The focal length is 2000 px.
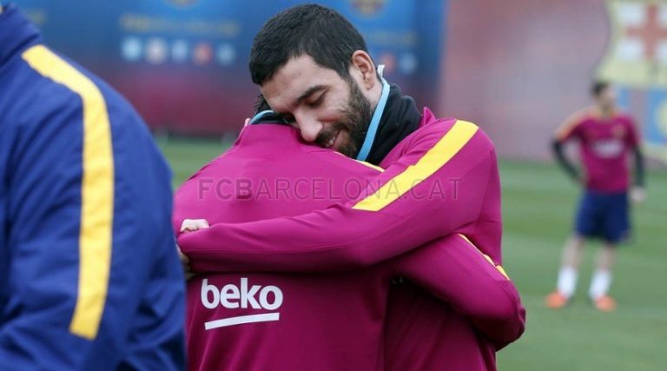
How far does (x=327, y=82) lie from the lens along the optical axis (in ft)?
15.0

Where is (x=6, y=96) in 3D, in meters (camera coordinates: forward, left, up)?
(3.07, 0.50, 0.14)

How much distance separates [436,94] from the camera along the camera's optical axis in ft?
181

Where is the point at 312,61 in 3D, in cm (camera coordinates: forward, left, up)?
(452, 5, 28)

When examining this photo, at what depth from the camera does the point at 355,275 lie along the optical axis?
4289mm

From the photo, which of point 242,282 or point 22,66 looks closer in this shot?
point 22,66

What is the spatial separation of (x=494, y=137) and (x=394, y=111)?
4954 centimetres

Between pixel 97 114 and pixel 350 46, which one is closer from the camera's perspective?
pixel 97 114

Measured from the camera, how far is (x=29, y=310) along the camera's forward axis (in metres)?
2.87

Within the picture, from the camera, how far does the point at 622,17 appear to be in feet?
169

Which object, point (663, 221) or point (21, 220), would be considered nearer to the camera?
point (21, 220)

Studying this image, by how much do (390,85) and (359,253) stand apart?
855 mm

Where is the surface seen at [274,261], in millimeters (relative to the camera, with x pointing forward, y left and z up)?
(4215, 126, -161)

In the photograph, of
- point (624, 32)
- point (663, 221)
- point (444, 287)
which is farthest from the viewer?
point (624, 32)

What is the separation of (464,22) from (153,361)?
166 feet

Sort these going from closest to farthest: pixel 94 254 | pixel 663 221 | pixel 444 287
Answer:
pixel 94 254, pixel 444 287, pixel 663 221

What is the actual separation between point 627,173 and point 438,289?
632 inches

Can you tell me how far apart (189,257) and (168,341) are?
112cm

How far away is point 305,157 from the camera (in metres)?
4.42

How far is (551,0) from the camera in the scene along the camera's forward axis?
53062 mm

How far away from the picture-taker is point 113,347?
295 cm

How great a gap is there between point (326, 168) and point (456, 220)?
305 millimetres

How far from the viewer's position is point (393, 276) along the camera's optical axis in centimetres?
434
